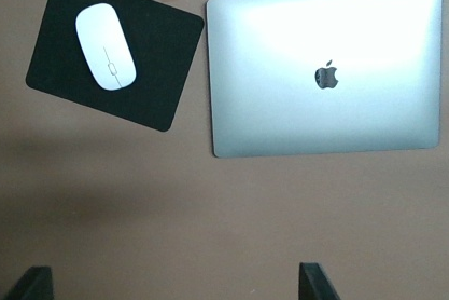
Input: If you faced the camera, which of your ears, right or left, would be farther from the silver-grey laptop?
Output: right
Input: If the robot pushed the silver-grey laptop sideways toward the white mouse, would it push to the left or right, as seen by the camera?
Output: left
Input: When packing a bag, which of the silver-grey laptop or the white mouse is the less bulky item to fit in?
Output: the white mouse
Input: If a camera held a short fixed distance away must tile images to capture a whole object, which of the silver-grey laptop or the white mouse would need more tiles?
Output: the silver-grey laptop
